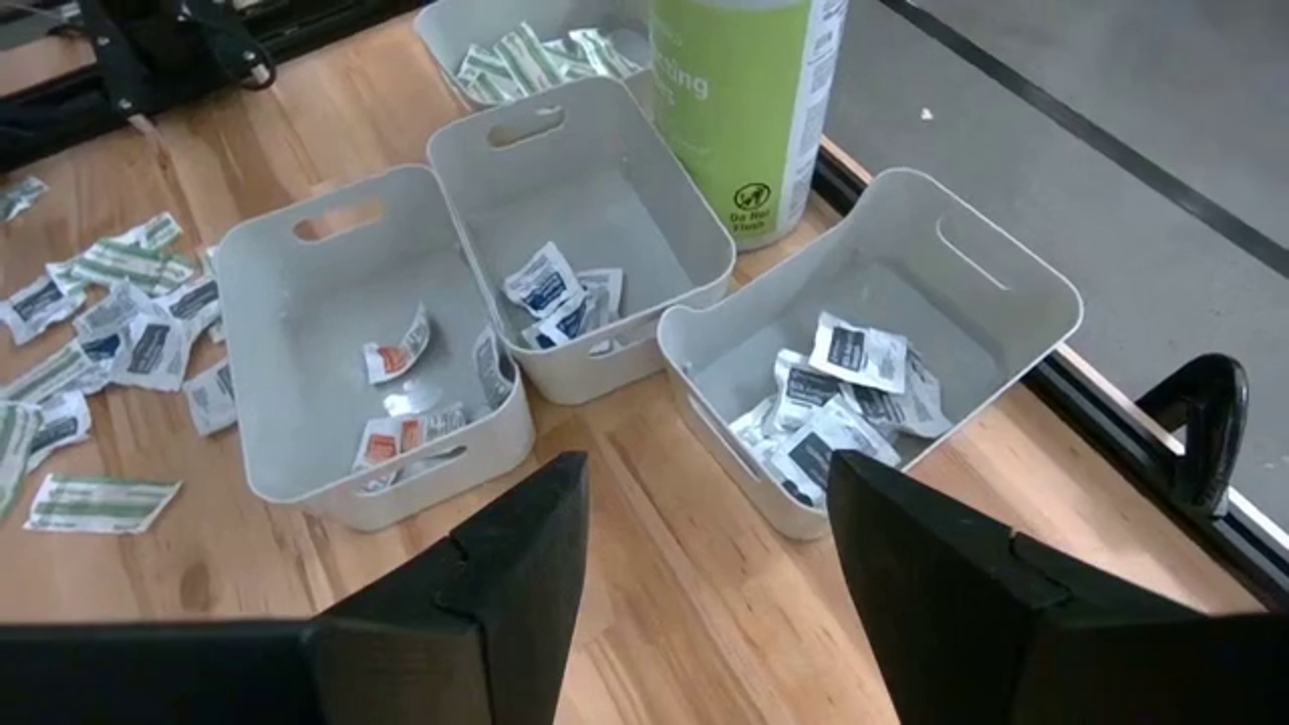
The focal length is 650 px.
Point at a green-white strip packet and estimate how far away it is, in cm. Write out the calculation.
Pixel: (87, 504)
Edges: (34, 502), (165, 507)
Apparent size = √((165 − 34)² + (507 − 502)²) = 131 px
Actual size ≈ 8.3 cm
Depth = focal length × actual size ÷ apparent size = 650 × 8.3 ÷ 131 = 41.2 cm
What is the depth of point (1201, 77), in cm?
176.8
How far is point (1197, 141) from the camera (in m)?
1.648
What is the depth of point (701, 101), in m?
0.354
